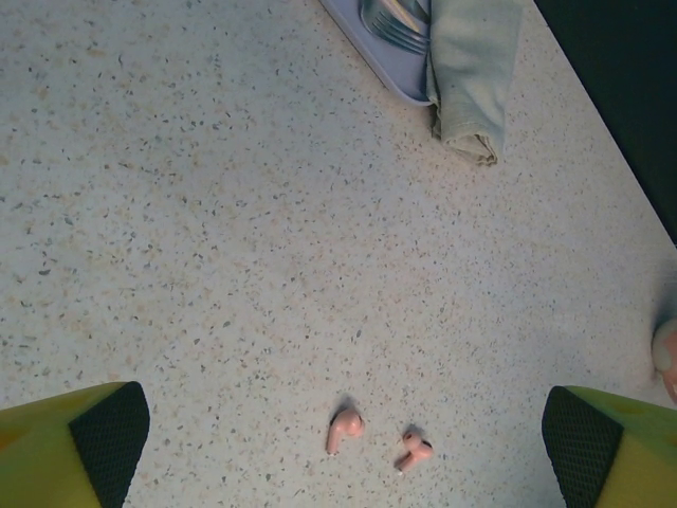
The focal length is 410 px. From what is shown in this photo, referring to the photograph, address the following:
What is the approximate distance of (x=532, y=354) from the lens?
0.405 m

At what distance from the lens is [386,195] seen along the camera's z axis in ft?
1.010

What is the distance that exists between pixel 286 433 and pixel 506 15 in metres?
0.371

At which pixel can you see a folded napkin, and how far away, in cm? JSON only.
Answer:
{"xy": [465, 74], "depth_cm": 31.4}

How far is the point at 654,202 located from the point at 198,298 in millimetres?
654

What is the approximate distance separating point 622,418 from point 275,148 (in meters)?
0.228

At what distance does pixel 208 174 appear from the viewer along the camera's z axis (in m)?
0.234

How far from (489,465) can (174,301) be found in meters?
0.309

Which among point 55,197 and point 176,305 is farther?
point 176,305

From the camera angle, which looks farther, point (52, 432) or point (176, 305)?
point (176, 305)

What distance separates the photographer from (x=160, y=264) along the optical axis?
21.8 cm

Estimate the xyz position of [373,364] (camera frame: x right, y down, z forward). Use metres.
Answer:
(0.025, 0.080, 0.295)

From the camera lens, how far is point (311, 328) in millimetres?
267

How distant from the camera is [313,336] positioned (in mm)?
268

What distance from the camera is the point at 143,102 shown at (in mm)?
216

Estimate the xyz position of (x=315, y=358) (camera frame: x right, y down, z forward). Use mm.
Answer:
(-15, 68, 268)

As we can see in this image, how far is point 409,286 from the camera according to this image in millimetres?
317

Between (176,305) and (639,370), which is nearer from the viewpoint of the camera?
(176,305)
